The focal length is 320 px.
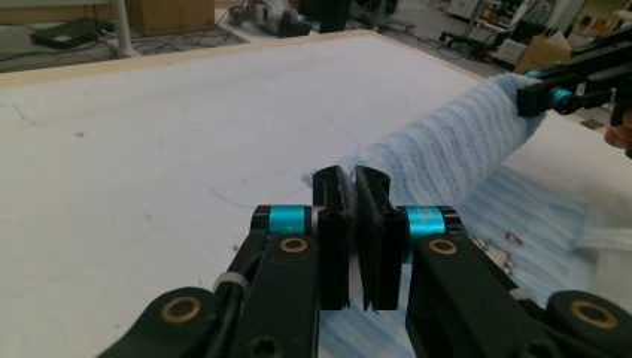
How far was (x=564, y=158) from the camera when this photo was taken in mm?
359

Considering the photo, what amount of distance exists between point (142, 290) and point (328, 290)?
0.396 feet

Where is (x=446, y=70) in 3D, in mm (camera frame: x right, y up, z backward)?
(212, 177, -527)

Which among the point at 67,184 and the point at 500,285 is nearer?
the point at 500,285

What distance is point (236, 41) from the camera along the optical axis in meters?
2.240

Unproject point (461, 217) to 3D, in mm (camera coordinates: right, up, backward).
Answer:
(111, -29, -246)

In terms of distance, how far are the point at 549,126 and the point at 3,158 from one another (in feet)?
1.835

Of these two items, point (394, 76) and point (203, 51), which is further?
point (394, 76)

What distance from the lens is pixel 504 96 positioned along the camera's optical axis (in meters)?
0.238

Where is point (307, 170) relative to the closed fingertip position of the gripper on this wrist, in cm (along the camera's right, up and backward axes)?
(-1.6, 1.4, -14.2)

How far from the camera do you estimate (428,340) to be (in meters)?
0.068

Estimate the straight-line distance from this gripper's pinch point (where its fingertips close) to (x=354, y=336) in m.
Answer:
0.085

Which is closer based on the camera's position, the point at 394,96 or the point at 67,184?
the point at 67,184

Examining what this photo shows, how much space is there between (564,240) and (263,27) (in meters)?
2.538

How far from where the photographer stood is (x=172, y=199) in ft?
0.679

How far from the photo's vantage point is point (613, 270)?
23.1cm

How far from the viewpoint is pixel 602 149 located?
0.399 metres

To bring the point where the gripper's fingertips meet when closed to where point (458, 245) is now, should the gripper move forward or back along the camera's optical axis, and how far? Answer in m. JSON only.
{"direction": "back", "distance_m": 0.043}

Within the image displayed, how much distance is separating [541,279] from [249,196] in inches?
7.98

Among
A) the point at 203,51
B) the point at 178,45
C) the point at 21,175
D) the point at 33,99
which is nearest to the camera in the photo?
the point at 21,175

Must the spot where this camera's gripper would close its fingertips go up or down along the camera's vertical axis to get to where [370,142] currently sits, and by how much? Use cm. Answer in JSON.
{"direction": "up", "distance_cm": 4.2}

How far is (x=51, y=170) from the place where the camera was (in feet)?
0.676

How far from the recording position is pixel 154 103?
0.946 feet

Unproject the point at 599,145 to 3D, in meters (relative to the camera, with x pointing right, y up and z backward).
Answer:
(0.358, 0.043, -0.406)

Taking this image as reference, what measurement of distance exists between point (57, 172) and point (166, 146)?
0.068m

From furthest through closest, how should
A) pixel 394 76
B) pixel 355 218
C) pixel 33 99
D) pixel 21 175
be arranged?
pixel 394 76 → pixel 33 99 → pixel 21 175 → pixel 355 218

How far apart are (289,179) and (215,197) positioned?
0.056m
